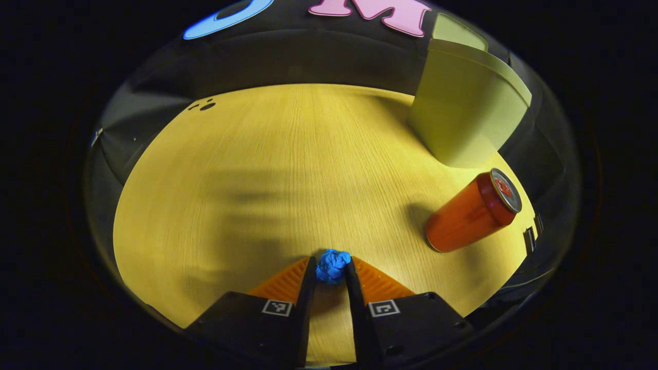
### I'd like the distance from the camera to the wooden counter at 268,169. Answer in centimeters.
20.5 centimeters

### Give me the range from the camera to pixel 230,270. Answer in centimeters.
12.4 centimeters

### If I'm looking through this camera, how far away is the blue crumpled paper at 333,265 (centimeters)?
12.5 centimeters

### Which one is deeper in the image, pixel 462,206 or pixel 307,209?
Pixel 307,209

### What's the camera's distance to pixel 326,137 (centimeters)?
25.7 centimeters

